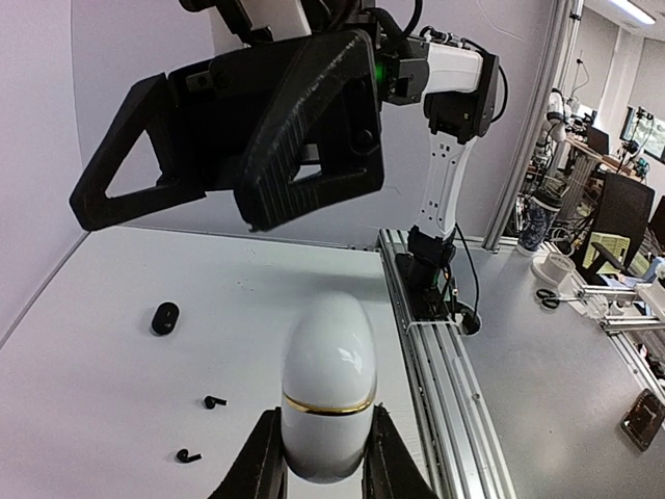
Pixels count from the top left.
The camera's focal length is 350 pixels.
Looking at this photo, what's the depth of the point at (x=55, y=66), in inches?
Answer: 20.8in
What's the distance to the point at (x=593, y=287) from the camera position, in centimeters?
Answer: 74.2cm
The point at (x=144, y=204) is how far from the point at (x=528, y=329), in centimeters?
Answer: 73.0cm
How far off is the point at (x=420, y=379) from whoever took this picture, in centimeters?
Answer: 52.1cm
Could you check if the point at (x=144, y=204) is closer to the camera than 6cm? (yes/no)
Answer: no
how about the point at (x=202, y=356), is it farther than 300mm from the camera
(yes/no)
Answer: yes
